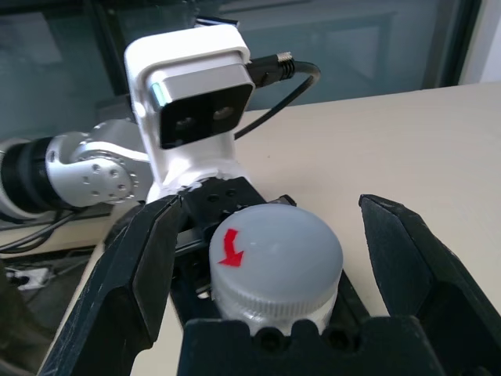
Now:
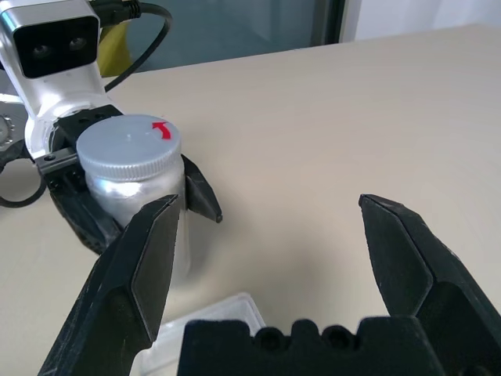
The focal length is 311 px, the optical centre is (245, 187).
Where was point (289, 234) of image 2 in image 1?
hidden
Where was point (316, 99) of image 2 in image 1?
[443, 153]
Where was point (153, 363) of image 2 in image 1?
out of view
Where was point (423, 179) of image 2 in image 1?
out of view
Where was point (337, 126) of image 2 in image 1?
[474, 189]
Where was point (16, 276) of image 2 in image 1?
hidden
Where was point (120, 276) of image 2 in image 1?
on the gripper
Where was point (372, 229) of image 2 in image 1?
on the gripper
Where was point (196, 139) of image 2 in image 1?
[300, 190]
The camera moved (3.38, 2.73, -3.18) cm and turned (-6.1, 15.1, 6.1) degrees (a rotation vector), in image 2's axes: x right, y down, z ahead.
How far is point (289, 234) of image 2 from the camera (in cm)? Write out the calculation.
Match in image 1: hidden, so can't triangulate
Depth by eye ~ 32.1 cm
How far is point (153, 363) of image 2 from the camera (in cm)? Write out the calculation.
Match in image 1: out of view, so can't triangulate
Depth by eye ~ 23.0 cm
